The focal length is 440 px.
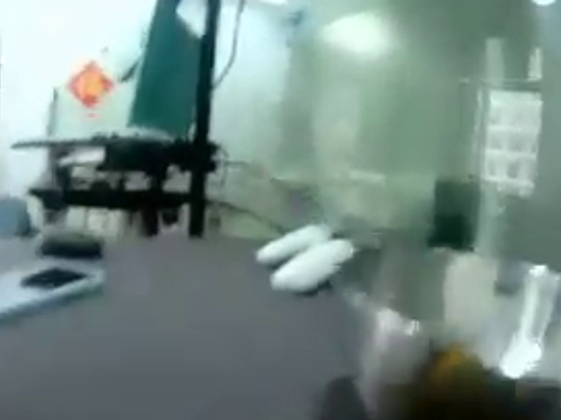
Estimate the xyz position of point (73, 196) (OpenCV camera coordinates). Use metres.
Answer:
(-0.829, -0.071, 1.610)

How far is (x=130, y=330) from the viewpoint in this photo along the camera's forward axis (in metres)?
0.311

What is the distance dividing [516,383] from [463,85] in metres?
0.627

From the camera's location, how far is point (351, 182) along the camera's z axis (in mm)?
922

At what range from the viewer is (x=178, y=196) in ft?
5.705

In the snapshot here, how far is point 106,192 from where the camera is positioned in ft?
5.427

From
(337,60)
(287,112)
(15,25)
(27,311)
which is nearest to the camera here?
(27,311)

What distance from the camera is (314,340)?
0.339 m

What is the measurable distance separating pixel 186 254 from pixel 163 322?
10.45 inches

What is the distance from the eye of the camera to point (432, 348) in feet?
0.407

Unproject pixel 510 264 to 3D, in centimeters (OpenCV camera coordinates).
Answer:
(15.9, 3.1, 26.6)

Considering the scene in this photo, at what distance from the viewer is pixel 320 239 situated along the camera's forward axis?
1.909ft

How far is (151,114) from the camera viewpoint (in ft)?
2.525

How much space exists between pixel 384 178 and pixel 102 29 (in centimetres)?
297.6

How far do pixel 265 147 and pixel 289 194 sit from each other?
211 millimetres

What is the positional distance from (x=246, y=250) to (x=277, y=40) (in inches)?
31.19

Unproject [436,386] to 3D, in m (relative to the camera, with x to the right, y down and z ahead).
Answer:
(0.052, 0.054, 0.126)

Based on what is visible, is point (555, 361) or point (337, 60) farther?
point (337, 60)

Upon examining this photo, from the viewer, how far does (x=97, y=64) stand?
3.178 m

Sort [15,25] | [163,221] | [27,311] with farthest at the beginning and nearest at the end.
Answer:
[15,25] > [163,221] > [27,311]

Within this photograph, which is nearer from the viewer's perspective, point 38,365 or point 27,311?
point 38,365

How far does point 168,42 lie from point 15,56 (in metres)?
2.765

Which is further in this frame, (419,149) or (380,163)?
(380,163)
